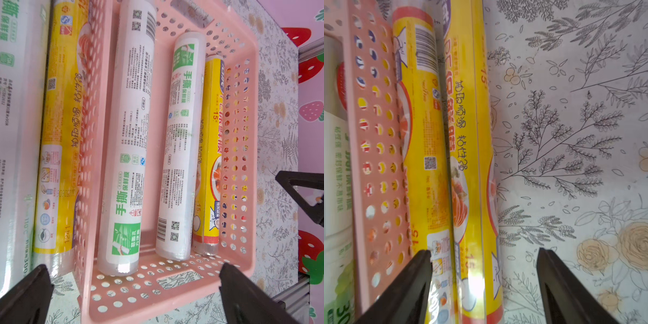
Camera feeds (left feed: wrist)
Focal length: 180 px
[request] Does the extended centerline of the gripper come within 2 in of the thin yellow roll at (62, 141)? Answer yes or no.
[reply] no
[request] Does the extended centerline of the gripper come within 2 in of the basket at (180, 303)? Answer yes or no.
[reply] no
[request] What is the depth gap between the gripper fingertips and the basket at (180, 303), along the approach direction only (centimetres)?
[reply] 4.4 cm
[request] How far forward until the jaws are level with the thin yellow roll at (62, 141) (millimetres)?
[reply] 100 mm
